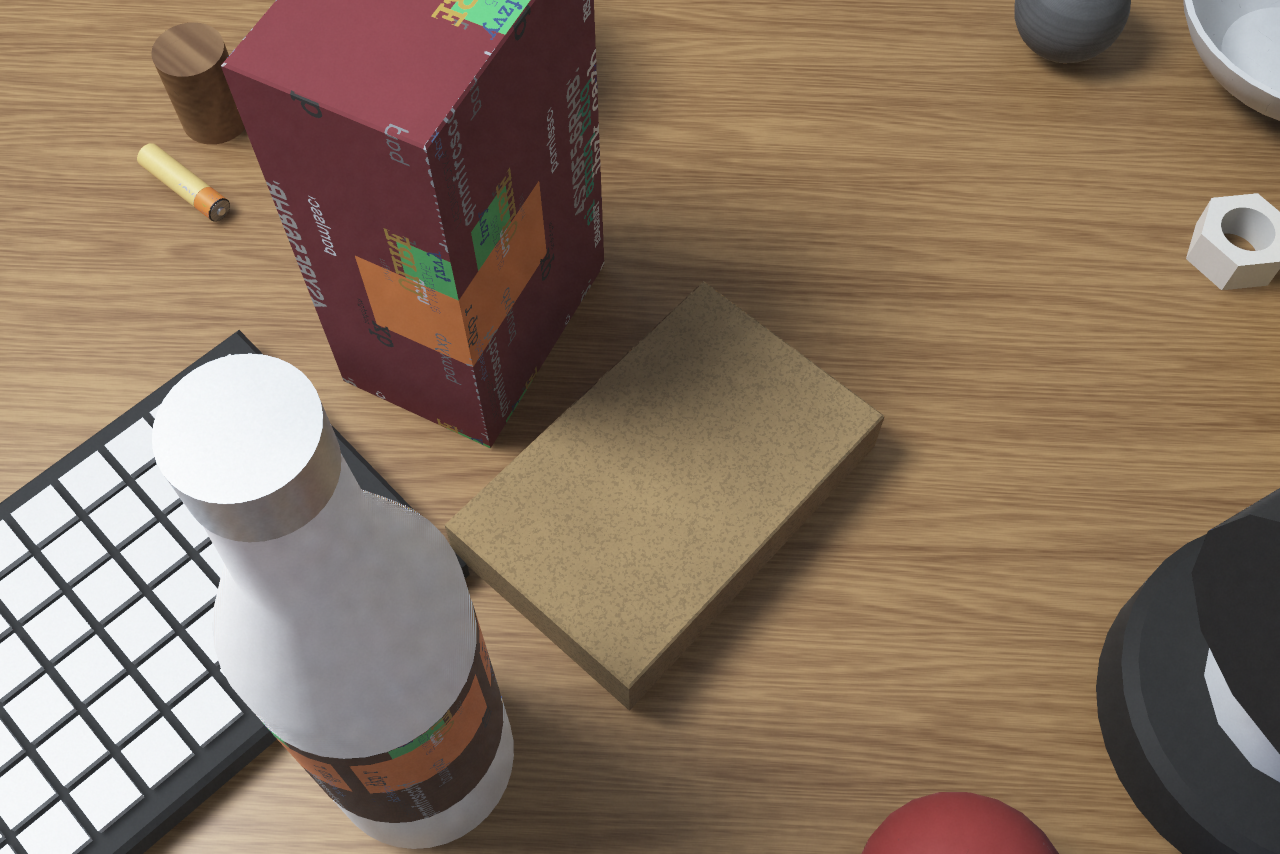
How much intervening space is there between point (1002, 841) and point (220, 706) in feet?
0.80

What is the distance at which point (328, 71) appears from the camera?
1.176 ft

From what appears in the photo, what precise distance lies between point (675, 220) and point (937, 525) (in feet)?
0.53

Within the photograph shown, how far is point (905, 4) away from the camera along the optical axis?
1.966 ft

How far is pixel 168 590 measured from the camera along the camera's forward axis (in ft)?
1.49

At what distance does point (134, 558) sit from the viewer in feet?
1.51

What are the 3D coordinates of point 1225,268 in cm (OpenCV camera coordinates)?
(22.4, -6.1, 52.1)

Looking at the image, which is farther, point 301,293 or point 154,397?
point 301,293

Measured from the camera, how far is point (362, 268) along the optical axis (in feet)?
1.38

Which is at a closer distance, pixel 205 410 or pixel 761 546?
pixel 205 410

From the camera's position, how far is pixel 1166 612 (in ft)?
1.42

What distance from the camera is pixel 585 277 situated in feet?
1.70

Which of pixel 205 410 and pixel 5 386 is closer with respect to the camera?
pixel 205 410

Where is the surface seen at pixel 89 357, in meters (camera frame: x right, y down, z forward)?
(-0.208, -0.026, 0.516)

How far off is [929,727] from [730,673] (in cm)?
6.8

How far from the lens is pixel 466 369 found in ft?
1.47

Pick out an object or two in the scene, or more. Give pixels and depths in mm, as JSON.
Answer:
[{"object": "cylinder", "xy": [198, 82], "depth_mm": 531}, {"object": "bottle", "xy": [336, 608], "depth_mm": 283}]

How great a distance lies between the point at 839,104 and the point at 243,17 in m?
0.26
